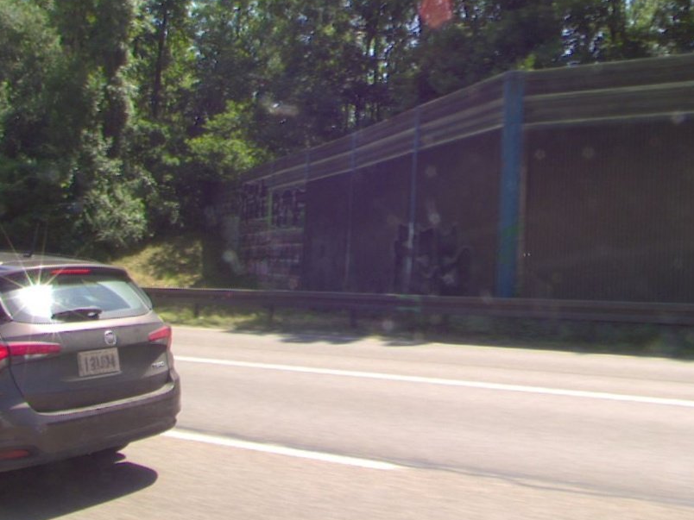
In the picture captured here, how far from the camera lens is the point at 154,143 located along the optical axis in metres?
42.1

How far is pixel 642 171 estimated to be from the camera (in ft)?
48.2

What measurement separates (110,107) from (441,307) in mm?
27014

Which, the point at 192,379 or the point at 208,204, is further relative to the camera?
the point at 208,204

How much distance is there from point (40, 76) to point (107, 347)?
37.3 metres

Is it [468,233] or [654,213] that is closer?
[654,213]

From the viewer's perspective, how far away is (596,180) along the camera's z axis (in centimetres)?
1513

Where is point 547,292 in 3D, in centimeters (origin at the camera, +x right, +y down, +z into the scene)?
(369, 58, 1553)

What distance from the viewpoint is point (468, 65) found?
1936cm

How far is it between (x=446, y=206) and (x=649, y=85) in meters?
5.01

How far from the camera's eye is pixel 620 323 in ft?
45.8

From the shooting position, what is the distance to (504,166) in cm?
1614

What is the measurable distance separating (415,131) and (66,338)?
630 inches

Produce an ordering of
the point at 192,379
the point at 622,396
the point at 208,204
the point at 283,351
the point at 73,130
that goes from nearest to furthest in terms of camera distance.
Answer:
the point at 192,379
the point at 622,396
the point at 283,351
the point at 73,130
the point at 208,204

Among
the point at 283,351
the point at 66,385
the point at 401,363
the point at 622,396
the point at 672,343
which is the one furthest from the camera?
the point at 672,343

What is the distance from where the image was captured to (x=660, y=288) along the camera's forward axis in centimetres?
1446

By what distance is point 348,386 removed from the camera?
976 cm

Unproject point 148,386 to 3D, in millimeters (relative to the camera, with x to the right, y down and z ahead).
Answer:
(-1197, 732, 5135)

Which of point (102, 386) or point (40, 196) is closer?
point (102, 386)

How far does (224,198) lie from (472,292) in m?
22.6

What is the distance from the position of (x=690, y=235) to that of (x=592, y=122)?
264cm

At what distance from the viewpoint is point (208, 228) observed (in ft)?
127

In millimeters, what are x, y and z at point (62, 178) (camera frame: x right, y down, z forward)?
(-11147, -3072, 33416)
